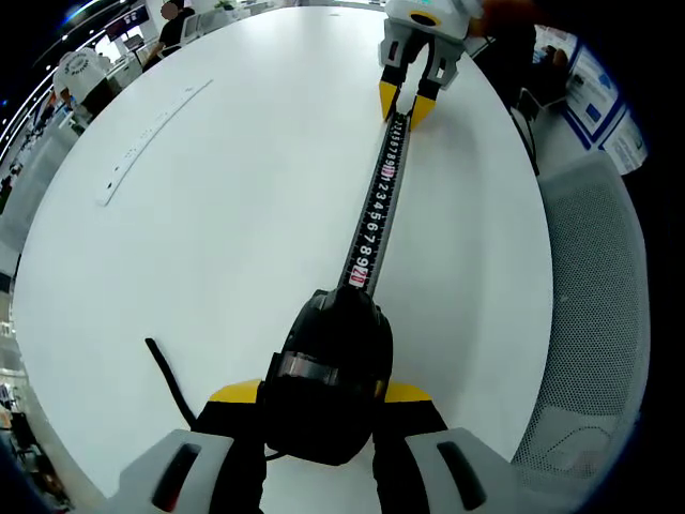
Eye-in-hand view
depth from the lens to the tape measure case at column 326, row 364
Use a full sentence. The depth of the tape measure case at column 326, row 364 is 73 millimetres.
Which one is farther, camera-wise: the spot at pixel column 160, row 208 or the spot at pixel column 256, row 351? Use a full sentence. Between the spot at pixel column 160, row 208 and the spot at pixel column 256, row 351, the one lying at greater depth is the spot at pixel column 160, row 208.
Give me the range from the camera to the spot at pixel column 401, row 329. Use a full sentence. The spot at pixel column 401, row 329 is at a depth of 158 millimetres.
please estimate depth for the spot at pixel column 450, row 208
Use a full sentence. In camera coordinates, the spot at pixel column 450, row 208 has a depth of 188 millimetres.
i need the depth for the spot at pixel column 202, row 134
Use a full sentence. The spot at pixel column 202, row 134 is at a depth of 214 millimetres.
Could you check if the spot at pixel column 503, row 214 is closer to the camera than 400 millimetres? Yes.
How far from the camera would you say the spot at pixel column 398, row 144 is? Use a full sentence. In this image, the depth of the spot at pixel column 398, row 144 is roughly 197 millimetres.
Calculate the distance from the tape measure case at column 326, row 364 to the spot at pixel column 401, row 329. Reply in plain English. Straight-line distance, the tape measure case at column 326, row 364 to the spot at pixel column 401, row 329: 102 millimetres.
